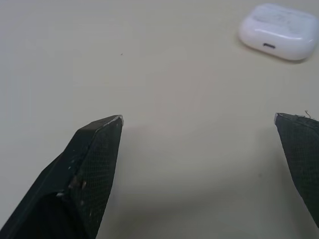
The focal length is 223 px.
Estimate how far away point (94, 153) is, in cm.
6.9
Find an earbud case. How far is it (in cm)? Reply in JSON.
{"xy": [278, 30], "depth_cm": 14.6}
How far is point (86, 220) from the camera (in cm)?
6.3
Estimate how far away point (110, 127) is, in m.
0.085
